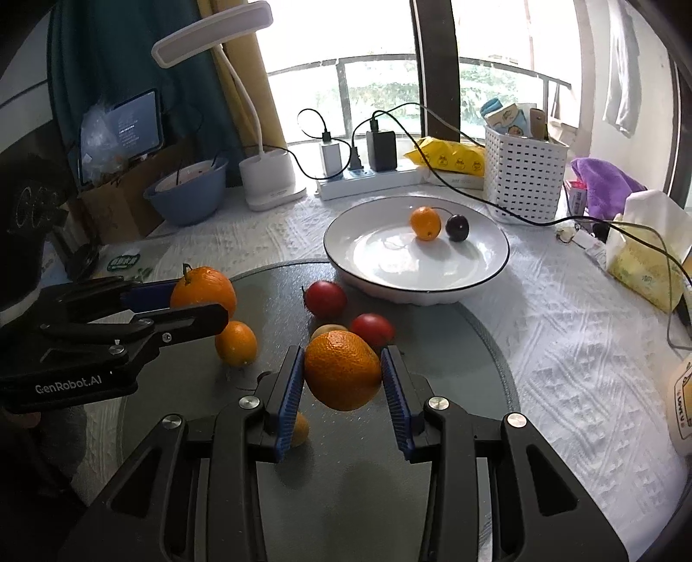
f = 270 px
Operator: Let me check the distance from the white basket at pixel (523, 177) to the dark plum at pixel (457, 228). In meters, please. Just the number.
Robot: 0.120
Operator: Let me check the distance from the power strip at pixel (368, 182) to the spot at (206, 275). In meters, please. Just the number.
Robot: 0.320
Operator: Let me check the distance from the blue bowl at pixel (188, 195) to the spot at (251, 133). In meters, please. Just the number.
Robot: 0.164
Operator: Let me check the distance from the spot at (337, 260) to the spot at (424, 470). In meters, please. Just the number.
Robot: 0.179
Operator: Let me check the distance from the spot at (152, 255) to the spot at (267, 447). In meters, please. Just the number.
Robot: 0.411
